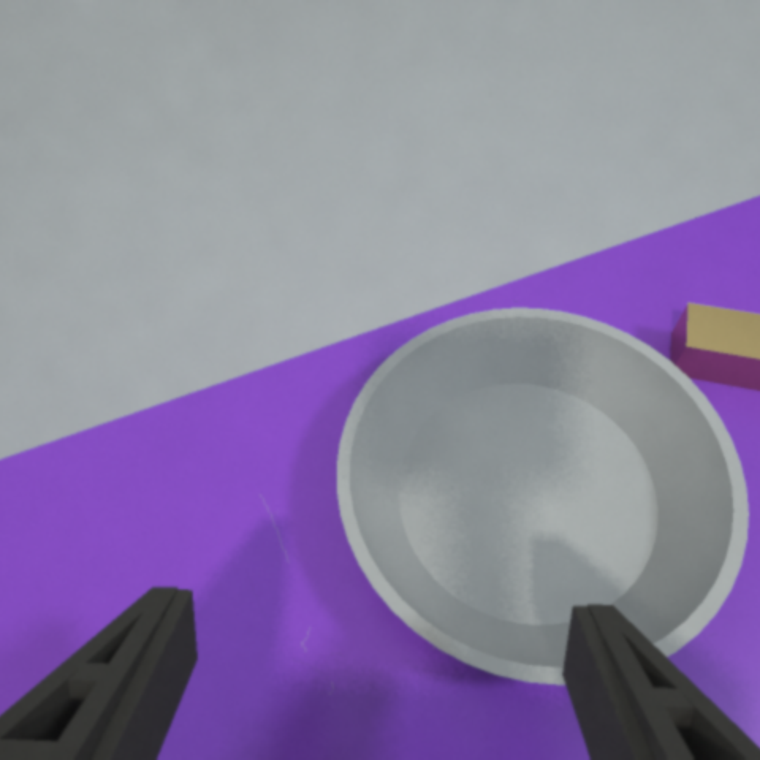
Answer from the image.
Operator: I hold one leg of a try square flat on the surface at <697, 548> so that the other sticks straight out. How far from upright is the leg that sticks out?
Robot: Around 56°.
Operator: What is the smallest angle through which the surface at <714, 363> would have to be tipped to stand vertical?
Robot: Around 0°.
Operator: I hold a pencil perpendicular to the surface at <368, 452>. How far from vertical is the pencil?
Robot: Around 58°.
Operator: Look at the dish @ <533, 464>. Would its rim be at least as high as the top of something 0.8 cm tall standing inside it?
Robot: Yes.
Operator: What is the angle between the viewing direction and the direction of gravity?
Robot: Around 32°.
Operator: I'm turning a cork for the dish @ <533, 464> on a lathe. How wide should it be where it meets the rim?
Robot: Around 8.3 cm.
